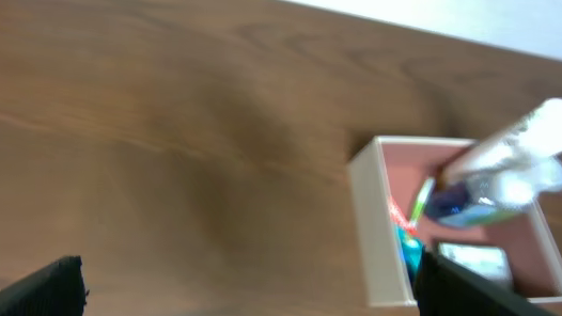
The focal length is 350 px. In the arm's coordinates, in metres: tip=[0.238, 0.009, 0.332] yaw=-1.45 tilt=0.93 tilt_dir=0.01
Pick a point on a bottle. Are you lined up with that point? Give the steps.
Bottle: at (493, 195)
Going straight down, the gripper lands at: (196, 311)
Gap right in the image ≈ 0.321 m
Gap up in the image ≈ 0.118 m
Image right, in the arm's axes = (cos(yaw), sin(yaw)) = (cos(-1.45), sin(-1.45)) = (0.121, -0.993)
Image up, in the arm's axes = (-sin(yaw), cos(yaw)) = (0.993, 0.121)
Move = gap right × image right + gap up × image up = 0.321 × (0.121, -0.993) + 0.118 × (0.993, 0.121) = (0.156, -0.304) m
Target = tip + move = (0.238, 0.009) + (0.156, -0.304) = (0.394, -0.295) m
Distance to move = √(0.156² + (-0.304)²) = 0.342 m
Lined up (within 0.02 m)? 0.342 ≥ 0.02, so no
